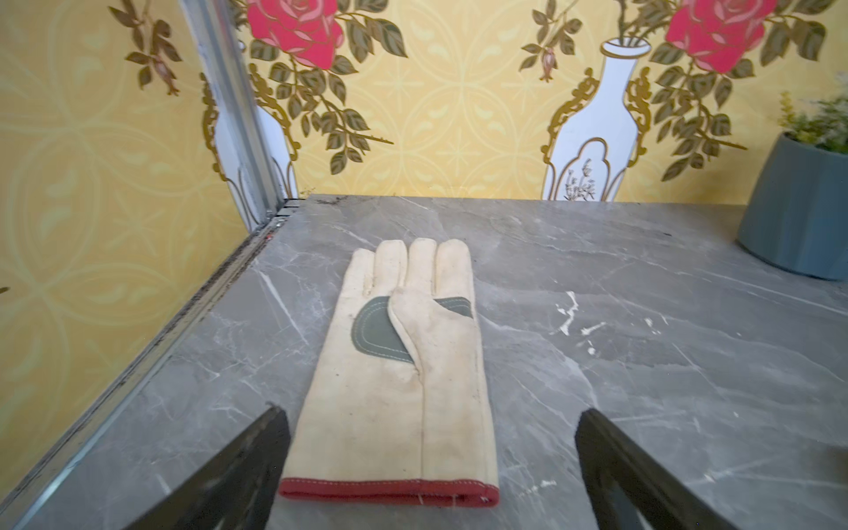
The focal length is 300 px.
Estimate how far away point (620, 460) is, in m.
0.072
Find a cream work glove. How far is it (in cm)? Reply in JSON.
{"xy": [403, 366], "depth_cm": 23.1}
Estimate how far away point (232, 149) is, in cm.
43.5
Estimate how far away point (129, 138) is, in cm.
29.2
